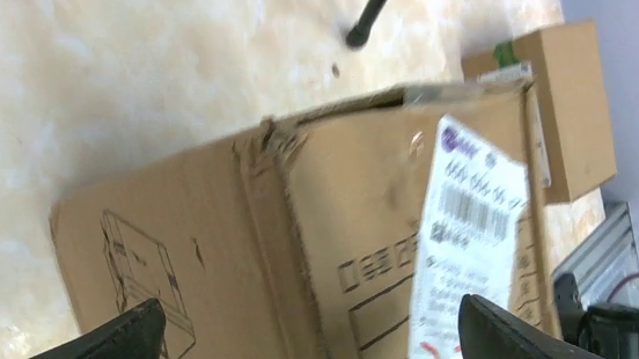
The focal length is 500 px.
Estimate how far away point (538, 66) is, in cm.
49.6
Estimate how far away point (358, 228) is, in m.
0.145
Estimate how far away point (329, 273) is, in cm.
13.7
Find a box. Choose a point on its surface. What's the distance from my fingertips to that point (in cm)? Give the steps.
Where the fingertips would meet: at (313, 308), depth: about 14.9 cm
Box: at (556, 52), depth: about 49.9 cm
Forward = object depth - fingertip depth = 49.9 - 14.9 = 35.0 cm
Right of the fingertips: about 24.3 cm
Down from the fingertips: about -21.1 cm
Distance = sqrt(forward^2 + right^2 + down^2) = sqrt(35.0^2 + 24.3^2 + (-21.1)^2) = 47.5 cm
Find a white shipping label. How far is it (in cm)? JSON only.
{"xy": [477, 180], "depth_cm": 18.9}
